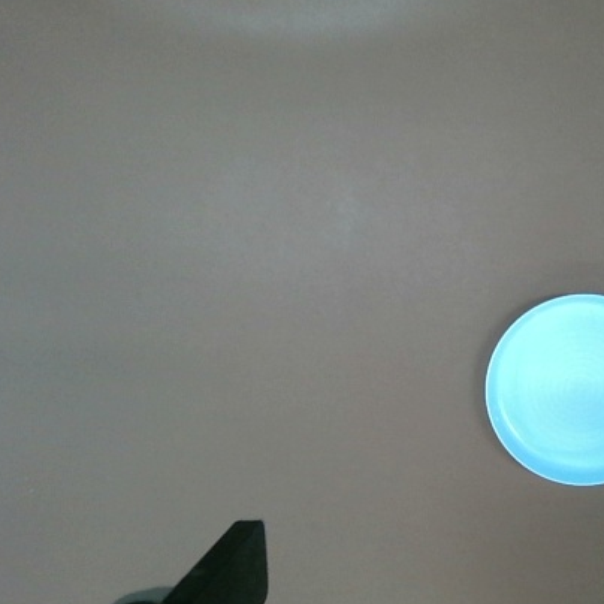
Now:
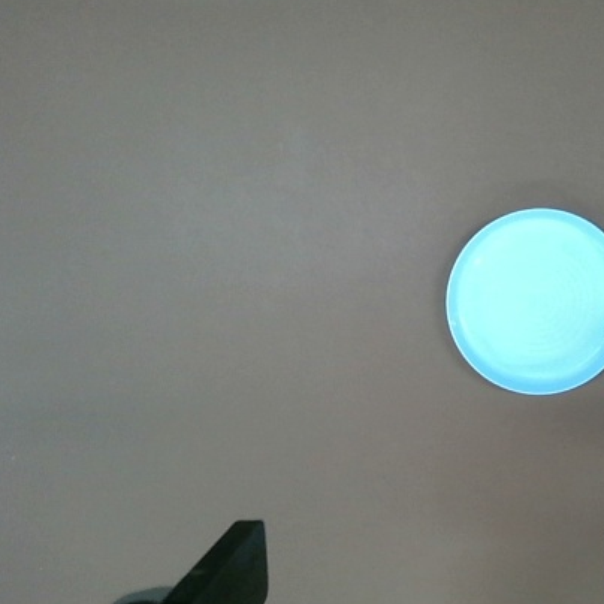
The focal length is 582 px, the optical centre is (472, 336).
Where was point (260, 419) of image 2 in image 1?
[283, 479]
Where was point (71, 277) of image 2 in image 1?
[103, 318]
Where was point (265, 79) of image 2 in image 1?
[317, 135]
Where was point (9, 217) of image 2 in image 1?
[48, 253]
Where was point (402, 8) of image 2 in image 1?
[466, 73]
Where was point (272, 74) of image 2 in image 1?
[325, 130]
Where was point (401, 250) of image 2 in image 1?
[443, 321]
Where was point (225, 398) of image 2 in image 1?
[248, 455]
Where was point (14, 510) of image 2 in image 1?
[26, 546]
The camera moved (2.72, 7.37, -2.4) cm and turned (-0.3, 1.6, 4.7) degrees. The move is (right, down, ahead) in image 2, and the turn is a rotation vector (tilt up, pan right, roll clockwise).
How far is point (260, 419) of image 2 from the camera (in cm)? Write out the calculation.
Match in image 1: (283, 479)
Lens distortion: small
Corrected for the turn = (283, 479) rotated by (0.3, -1.6, -4.7) degrees = (278, 493)
Disparity in y = 493 - 419 = 74 px
Pixels from centre = 493 - 336 = 157 px
Depth = (focal length × move down - pixels from centre × move ahead) / disparity = (582 × 7.37 - 157 × (-2.4)) / 74 = (4289.34 - (-376.8)) / 74 = 4666.14 / 74 = 63.1 cm
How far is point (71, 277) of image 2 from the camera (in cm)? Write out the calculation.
Match in image 1: (103, 318)
Lens distortion: small
Corrected for the turn = (103, 318) rotated by (0.3, -1.6, -4.7) degrees = (79, 346)
Disparity in y = 346 - 277 = 69 px
Pixels from centre = 346 - 336 = 10 px
Depth = (focal length × move down - pixels from centre × move ahead) / disparity = (582 × 7.37 - 10 × (-2.4)) / 69 = (4289.34 - (-24)) / 69 = 4313.34 / 69 = 62.5 cm
